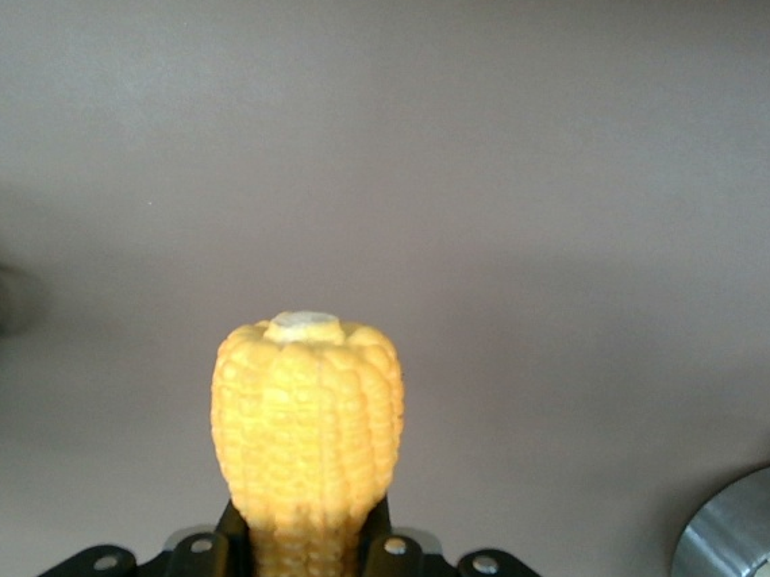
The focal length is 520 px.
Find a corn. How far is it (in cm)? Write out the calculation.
Position in the image: (308, 383)
Edges: (223, 475), (392, 475)
Span in pixels = 392 − 223 = 169 px
Physical span ≈ 4.2 cm
Depth = focal length × physical span ÷ span in pixels = 520 × 4.2 ÷ 169 = 12.9 cm
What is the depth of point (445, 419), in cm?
50.0
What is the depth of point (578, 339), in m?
0.468
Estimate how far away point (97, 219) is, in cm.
46.4
